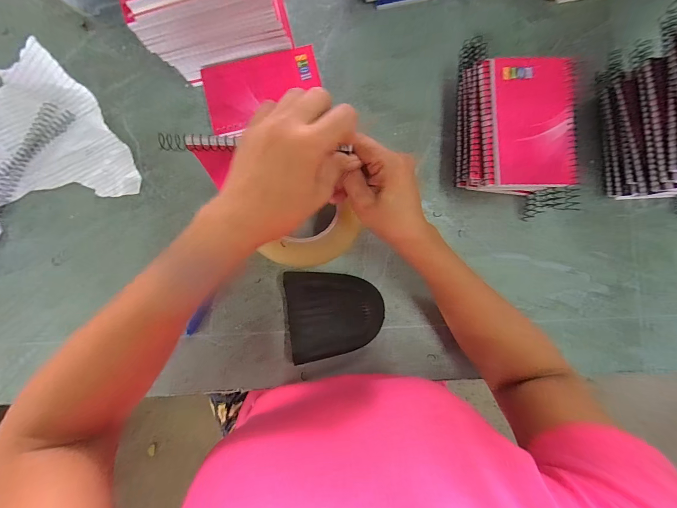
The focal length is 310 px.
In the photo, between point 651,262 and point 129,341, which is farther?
point 651,262

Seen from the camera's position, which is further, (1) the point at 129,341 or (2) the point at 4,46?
(2) the point at 4,46

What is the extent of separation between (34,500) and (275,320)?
0.723 ft

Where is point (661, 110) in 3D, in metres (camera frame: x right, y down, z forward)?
(0.334, -0.149, 0.324)

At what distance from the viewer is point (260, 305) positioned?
1.202ft

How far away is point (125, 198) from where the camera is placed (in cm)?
36.4

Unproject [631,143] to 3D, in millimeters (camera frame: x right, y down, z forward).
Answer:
(327, -123, 349)

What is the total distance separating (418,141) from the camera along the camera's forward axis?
38.4 centimetres

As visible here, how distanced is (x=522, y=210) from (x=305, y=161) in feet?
0.999

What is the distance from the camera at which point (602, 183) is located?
38.7 centimetres

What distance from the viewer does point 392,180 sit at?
9.87 inches

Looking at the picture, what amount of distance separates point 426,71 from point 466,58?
4.7 cm

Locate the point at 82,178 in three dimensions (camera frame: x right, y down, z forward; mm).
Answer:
(-300, -89, 367)

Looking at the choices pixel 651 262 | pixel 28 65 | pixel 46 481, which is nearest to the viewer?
pixel 46 481

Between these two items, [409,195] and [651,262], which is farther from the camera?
[651,262]

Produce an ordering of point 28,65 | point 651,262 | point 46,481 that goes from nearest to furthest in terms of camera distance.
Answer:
point 46,481
point 28,65
point 651,262

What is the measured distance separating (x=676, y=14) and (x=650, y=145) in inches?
4.74

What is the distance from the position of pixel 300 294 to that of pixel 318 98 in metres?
0.203

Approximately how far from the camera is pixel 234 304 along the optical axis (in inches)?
14.37

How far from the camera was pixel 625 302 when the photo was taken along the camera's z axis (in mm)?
382

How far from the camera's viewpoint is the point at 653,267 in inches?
15.12

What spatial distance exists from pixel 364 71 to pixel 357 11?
7.8 centimetres

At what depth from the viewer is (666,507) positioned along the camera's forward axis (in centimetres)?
17.7
